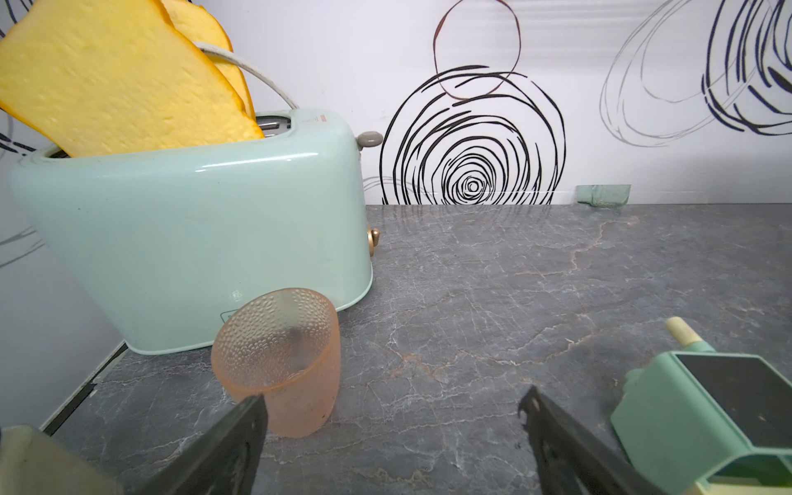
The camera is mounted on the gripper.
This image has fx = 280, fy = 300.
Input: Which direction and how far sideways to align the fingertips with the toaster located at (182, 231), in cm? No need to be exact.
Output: left by 14 cm
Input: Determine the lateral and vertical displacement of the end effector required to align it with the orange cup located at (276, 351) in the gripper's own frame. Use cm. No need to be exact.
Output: left by 9 cm / down by 8 cm
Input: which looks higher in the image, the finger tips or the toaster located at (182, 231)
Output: the toaster located at (182, 231)
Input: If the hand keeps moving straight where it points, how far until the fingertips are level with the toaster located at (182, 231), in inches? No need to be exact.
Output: 4 in
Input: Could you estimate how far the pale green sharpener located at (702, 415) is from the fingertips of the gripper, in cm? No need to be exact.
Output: 16 cm
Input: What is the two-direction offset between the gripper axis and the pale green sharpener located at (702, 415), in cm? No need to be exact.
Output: right by 15 cm / down by 4 cm
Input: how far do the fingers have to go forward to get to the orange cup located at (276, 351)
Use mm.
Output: 97 mm
